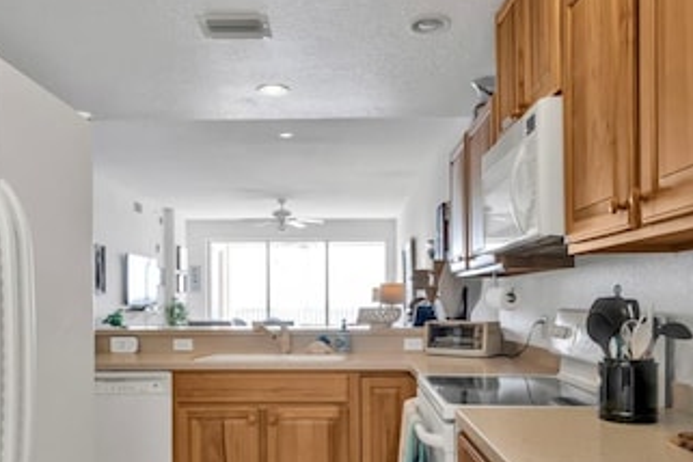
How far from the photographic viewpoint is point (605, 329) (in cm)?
185

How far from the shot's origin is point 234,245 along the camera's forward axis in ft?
33.7

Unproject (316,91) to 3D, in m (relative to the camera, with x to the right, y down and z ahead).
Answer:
(-0.16, -0.69, 3.39)

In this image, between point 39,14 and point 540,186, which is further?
point 39,14

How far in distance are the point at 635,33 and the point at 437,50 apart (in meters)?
1.54

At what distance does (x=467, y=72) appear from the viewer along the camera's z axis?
319 centimetres

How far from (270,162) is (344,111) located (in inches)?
87.6

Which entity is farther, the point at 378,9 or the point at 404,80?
the point at 404,80

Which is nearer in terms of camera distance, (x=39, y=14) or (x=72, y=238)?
(x=72, y=238)

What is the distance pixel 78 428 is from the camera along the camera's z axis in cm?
163

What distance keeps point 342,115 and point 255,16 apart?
1351mm

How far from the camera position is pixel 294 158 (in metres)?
5.70

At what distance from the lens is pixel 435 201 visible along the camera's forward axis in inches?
229

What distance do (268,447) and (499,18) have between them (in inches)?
86.9

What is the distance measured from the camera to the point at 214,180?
6.71 m

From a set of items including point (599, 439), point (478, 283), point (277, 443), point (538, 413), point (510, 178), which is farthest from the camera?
point (478, 283)

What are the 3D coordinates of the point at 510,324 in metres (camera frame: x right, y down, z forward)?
(0.87, 0.51, 3.45)

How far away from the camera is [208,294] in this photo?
1010cm

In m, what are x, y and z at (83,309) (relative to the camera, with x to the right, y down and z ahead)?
(-0.71, 0.21, 1.69)

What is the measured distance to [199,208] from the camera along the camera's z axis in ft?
28.9

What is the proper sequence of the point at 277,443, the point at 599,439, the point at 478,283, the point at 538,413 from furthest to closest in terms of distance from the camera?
the point at 478,283 > the point at 277,443 > the point at 538,413 > the point at 599,439

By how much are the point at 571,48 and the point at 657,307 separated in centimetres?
76

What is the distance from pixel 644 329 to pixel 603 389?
184 mm
